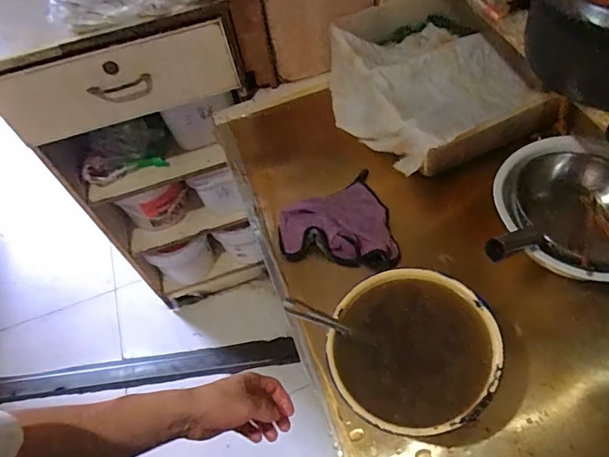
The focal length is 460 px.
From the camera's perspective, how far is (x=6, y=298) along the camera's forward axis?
1.949m

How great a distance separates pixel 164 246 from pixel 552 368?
1.138 meters

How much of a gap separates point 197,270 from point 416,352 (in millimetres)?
1126

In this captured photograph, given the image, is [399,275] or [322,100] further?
[322,100]

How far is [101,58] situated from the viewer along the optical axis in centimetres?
92.2

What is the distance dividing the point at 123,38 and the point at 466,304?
0.790 m

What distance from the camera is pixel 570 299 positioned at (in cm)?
71.0

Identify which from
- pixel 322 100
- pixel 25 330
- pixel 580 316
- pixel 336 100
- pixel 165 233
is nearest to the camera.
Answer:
pixel 580 316

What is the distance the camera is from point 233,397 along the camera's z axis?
0.522 m

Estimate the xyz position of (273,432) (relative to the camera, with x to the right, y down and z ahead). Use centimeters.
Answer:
(-3.7, 25.0, 57.0)

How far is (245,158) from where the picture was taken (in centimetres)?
103.6

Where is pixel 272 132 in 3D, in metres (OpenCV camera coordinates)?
(-0.068, -0.209, 1.010)

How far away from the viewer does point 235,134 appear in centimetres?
102.9

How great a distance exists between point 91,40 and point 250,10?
30.4 centimetres

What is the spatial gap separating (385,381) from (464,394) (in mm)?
91

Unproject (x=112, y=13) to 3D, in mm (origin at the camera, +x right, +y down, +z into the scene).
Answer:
(-353, -397, 886)

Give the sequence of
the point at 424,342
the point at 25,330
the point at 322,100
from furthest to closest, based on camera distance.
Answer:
1. the point at 25,330
2. the point at 322,100
3. the point at 424,342

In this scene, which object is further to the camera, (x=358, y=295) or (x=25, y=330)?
(x=25, y=330)

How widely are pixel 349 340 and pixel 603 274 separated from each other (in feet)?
1.159

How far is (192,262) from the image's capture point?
154.6cm

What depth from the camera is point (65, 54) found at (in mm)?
901

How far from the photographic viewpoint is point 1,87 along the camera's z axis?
93.7 cm

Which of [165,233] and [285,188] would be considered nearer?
[285,188]
